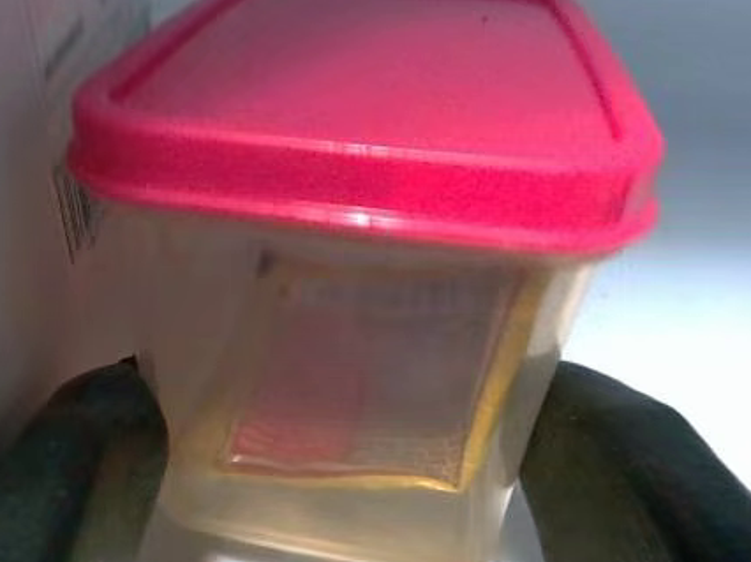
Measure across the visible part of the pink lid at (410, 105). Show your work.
True size ≈ 6.0 cm
Edge pixels: (97, 75), (656, 129)
Apparent size = √((656 - 97)² + (129 - 75)²) = 562 px
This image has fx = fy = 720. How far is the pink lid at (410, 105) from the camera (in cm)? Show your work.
Depth = focal length · true size / apparent size = 720 · 6.0 / 562 = 7.7 cm
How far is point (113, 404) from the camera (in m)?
0.081
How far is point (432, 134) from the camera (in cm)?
6.7
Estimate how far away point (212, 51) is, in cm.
9.1
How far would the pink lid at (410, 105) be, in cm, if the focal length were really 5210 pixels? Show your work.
Depth = focal length · true size / apparent size = 5210 · 6.0 / 562 = 55.6 cm
